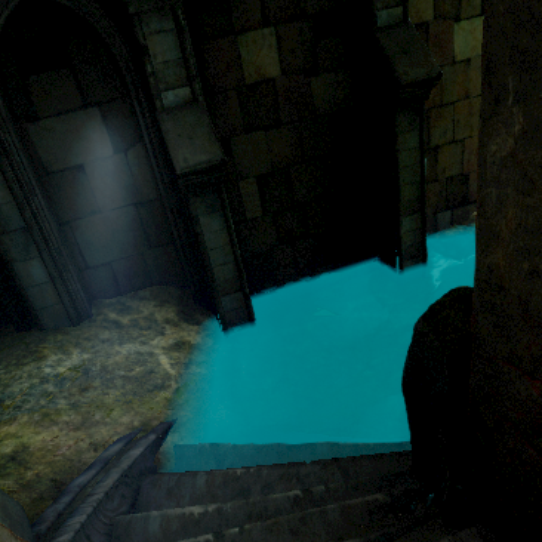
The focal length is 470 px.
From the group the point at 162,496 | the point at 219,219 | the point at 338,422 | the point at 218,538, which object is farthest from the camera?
the point at 219,219

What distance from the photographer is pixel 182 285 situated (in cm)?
872

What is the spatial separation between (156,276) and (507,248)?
24.5ft

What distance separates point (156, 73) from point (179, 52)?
0.42m

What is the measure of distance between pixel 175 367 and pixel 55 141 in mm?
3863

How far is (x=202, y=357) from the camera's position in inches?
288

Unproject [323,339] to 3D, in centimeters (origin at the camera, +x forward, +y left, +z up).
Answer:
(801, -89, -120)

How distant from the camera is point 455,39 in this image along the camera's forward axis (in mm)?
8702

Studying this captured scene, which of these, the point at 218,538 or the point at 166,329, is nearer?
the point at 218,538

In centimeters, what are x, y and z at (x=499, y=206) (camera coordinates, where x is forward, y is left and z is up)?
(160, -74, 20)

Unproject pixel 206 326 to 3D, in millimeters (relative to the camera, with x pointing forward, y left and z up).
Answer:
(8108, 1118, -983)

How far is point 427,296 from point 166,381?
477 centimetres

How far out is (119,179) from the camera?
7820 mm

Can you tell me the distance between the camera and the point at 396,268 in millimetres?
8757

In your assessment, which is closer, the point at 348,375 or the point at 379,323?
the point at 348,375

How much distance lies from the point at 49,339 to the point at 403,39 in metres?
7.03

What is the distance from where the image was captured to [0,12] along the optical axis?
20.8 feet

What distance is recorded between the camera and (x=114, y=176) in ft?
25.5

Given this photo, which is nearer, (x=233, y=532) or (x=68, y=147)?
(x=233, y=532)

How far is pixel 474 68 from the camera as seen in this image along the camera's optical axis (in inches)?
354

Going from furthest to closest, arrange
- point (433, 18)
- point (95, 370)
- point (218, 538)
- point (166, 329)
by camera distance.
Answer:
point (433, 18)
point (166, 329)
point (95, 370)
point (218, 538)

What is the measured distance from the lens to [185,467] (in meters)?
5.20

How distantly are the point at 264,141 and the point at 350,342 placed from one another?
11.7 feet
